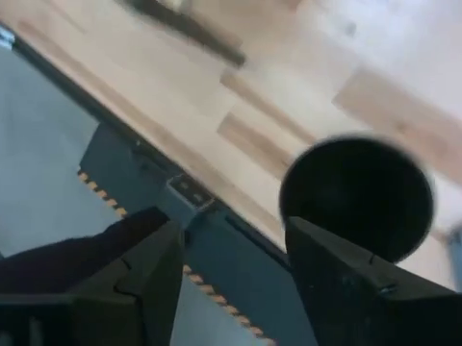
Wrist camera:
Where does the black cup at pixel <356, 196> sit laterally compared with the fingertips?
Right by 0.07 meters.
how far ahead along the gripper direction is the black cup at pixel <356, 196>
0.06 meters.
